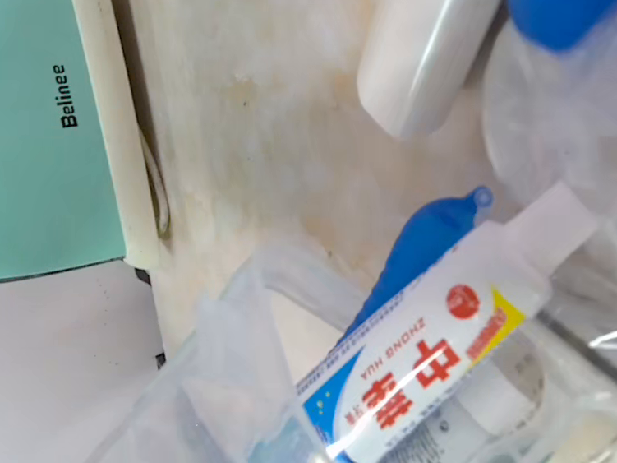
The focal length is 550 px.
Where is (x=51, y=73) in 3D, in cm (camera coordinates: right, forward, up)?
(-19.2, 44.2, 10.7)

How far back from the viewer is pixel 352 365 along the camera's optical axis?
0.113m

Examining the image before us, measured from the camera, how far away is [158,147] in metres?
0.468

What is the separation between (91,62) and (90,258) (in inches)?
5.66

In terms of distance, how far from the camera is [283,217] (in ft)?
0.891

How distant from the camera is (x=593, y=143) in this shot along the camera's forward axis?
118 mm

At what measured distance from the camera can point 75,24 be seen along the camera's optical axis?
0.446 m

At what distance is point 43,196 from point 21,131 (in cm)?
4.7

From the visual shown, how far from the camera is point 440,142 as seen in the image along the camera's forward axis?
0.531 ft

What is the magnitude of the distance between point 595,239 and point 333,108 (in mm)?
116

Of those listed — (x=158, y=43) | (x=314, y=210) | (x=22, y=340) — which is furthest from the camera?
(x=22, y=340)

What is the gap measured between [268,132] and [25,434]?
581 millimetres

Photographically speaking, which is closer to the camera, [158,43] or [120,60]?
[158,43]

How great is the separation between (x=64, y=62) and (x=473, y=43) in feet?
1.293

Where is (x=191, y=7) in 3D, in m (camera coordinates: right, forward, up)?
(-0.064, 0.331, 0.115)

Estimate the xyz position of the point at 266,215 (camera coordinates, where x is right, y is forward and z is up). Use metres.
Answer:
(-0.021, 0.292, 0.006)

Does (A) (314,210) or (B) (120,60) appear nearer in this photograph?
(A) (314,210)

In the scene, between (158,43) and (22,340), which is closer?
(158,43)

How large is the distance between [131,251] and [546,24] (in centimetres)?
42.4

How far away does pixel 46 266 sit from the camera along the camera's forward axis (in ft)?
1.513

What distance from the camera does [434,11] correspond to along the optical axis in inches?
4.97

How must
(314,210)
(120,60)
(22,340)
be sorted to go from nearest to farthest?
(314,210) → (120,60) → (22,340)

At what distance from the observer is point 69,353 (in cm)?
67.7
